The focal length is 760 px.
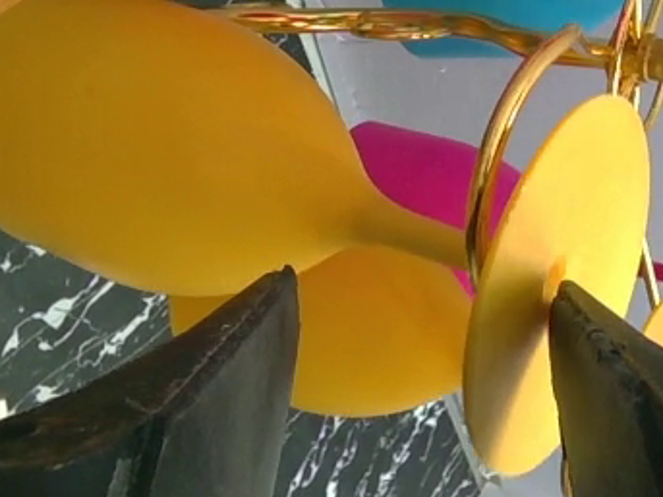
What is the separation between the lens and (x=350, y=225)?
171 mm

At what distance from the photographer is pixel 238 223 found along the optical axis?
178 mm

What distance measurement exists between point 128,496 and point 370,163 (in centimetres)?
27.4

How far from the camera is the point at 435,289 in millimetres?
253

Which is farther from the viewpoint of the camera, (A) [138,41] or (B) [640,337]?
(A) [138,41]

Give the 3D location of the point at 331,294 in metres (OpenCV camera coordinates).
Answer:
(0.001, 0.015, 0.252)

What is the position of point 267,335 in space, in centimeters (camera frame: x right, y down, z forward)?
(-1.0, 1.4, 12.8)

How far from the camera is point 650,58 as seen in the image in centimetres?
20.8

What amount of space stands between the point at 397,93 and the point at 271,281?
0.467 m

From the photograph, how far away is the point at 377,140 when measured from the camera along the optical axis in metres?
0.349

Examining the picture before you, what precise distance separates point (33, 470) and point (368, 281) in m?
0.197

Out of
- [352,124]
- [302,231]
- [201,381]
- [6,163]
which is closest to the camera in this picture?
[201,381]

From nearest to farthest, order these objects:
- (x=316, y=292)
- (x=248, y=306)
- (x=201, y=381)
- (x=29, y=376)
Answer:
(x=201, y=381) < (x=248, y=306) < (x=316, y=292) < (x=29, y=376)

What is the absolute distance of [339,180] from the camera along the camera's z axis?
0.174 metres

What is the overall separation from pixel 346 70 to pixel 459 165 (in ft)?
0.941

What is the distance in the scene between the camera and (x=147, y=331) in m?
0.514

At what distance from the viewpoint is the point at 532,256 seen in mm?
125

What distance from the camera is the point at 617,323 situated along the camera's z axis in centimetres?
11.2

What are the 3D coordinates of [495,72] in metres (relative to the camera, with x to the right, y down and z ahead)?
(0.117, -0.125, 0.524)

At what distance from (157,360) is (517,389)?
0.064m

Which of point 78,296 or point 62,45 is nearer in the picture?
point 62,45

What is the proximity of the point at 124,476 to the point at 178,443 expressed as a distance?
14 millimetres

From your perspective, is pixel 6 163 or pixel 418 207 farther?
pixel 418 207
